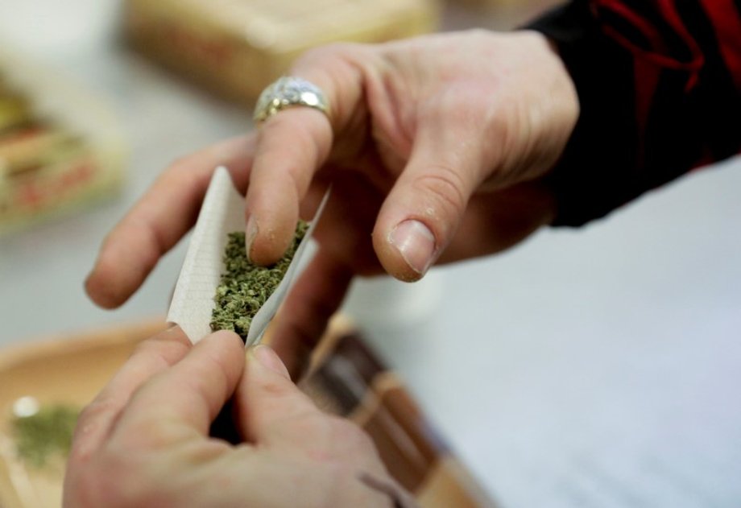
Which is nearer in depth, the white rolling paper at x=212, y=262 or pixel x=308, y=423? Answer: pixel x=308, y=423
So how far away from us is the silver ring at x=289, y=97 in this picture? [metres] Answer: 0.431
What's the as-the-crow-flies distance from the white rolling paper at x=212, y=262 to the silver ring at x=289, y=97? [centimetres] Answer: 7.5
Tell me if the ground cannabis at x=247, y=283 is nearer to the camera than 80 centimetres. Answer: yes
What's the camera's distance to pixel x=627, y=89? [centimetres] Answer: 46.3
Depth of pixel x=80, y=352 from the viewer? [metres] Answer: 0.566
